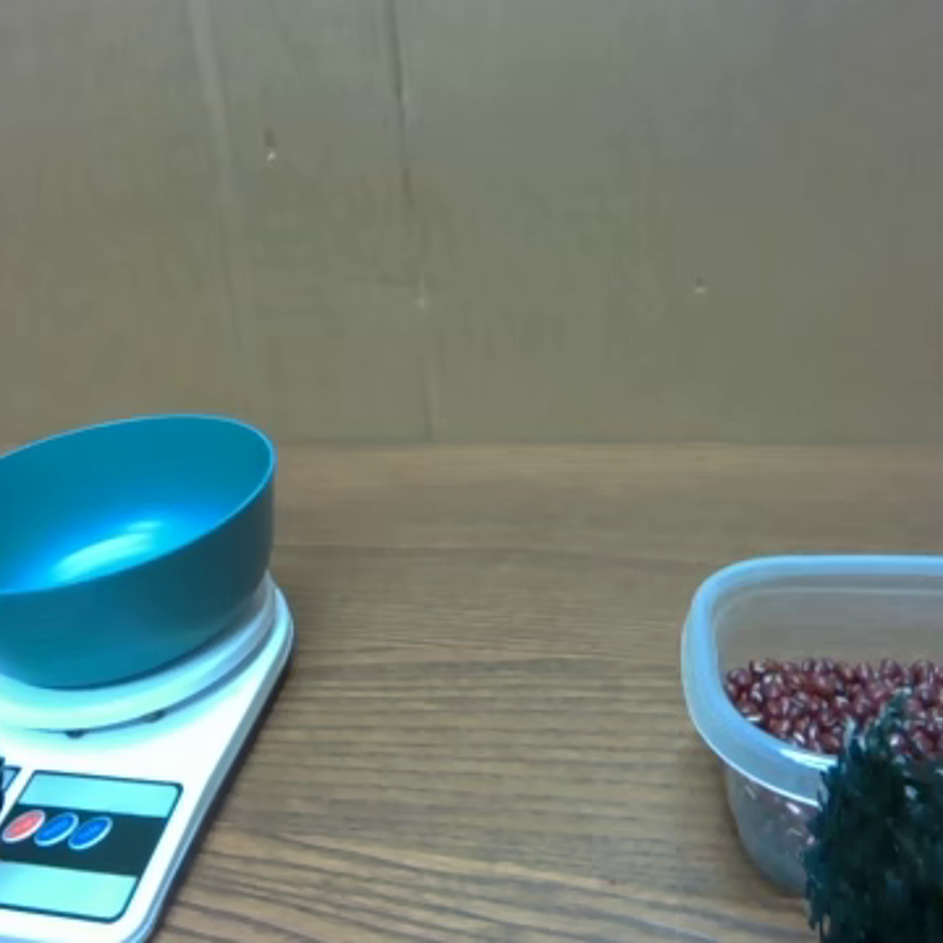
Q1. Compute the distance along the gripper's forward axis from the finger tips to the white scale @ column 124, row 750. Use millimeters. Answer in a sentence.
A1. The forward distance from the fingertips along the gripper's axis to the white scale @ column 124, row 750 is 191 millimeters.

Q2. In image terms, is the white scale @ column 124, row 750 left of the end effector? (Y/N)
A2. Y

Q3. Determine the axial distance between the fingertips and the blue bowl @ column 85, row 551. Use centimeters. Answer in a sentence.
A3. Ignoring sideways offset, the blue bowl @ column 85, row 551 is ahead of the fingertips along the approach axis by 31.7 centimeters.

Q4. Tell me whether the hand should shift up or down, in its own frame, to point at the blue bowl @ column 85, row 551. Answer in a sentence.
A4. In gripper coordinates, the vertical direction toward the blue bowl @ column 85, row 551 is down.

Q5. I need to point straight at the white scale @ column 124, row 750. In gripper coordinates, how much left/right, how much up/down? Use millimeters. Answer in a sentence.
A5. To line the gripper up with the white scale @ column 124, row 750 in its own frame, it should move 119 millimeters to the left and 175 millimeters down.

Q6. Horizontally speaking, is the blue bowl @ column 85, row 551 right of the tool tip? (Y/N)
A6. N

